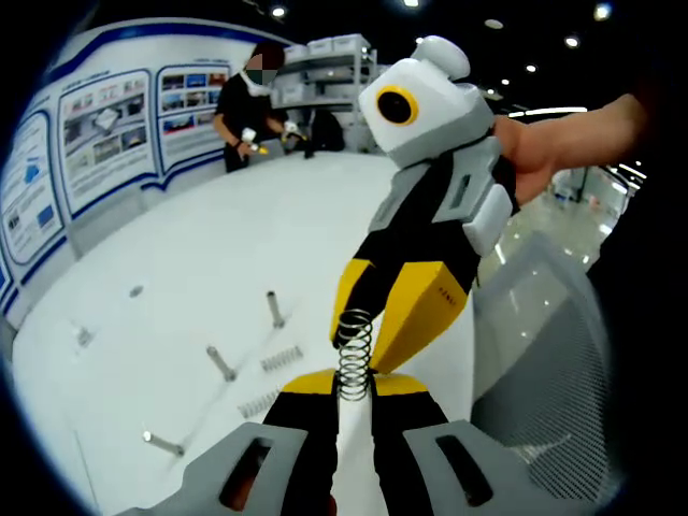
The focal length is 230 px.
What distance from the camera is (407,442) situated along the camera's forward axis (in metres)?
0.048

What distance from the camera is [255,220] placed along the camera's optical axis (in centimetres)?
56.9

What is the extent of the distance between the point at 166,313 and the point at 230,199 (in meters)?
0.555

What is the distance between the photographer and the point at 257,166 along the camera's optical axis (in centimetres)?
125.8

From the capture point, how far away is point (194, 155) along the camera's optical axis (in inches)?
69.31

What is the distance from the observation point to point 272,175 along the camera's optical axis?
1011 mm

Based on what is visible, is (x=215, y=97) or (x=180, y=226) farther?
(x=215, y=97)

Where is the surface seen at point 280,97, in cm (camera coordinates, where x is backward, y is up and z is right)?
(-207.1, 194.5, -79.5)

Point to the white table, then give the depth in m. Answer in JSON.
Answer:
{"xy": [192, 247], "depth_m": 0.457}

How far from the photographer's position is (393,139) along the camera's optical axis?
13.1 cm

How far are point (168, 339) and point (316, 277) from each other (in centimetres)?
26.9

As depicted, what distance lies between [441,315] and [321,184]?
0.854 metres

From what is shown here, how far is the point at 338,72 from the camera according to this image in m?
2.836

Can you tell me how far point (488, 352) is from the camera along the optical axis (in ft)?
0.882

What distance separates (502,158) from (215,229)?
2.030 ft

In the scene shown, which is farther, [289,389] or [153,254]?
[153,254]

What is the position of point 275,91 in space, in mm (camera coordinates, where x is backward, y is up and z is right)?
(-2023, 2010, -846)

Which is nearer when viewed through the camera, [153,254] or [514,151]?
[514,151]
